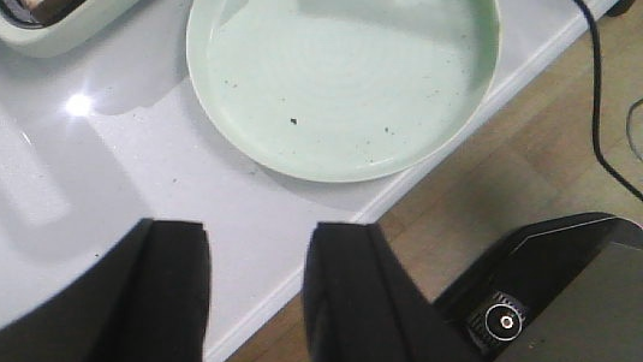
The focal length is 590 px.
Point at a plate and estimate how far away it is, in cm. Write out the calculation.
Pixel: (343, 33)
Edges: (188, 40), (499, 40)
Apparent size = 499 - 188 = 311 px
True size ≈ 18.4 cm
Distance from the camera = focal length * true size / apparent size = 590 * 18.4 / 311 = 34.9 cm
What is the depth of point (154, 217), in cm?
35.9
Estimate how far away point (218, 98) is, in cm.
37.0
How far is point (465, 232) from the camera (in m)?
1.031
